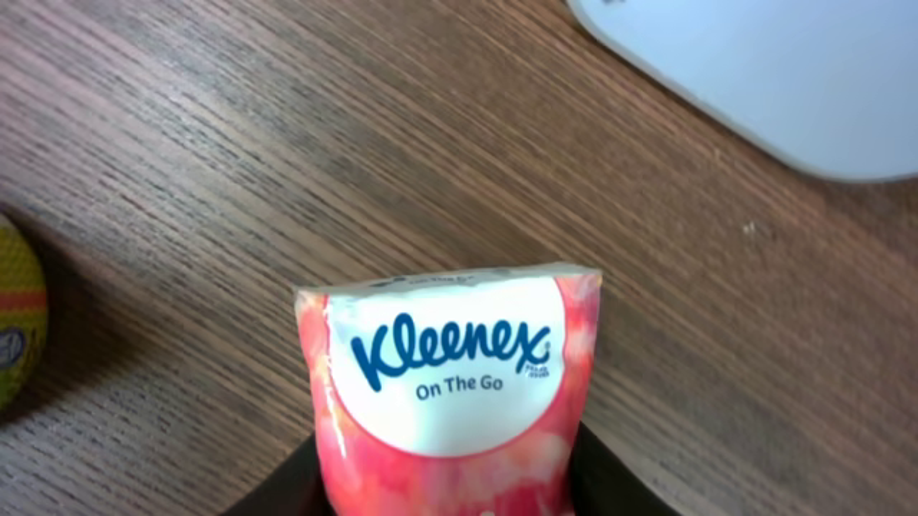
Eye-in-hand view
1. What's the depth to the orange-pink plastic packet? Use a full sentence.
The depth of the orange-pink plastic packet is 64mm.
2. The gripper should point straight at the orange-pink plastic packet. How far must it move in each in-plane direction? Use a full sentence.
For a straight-on approach to the orange-pink plastic packet, shift the end effector 1mm to the left and 32mm up.
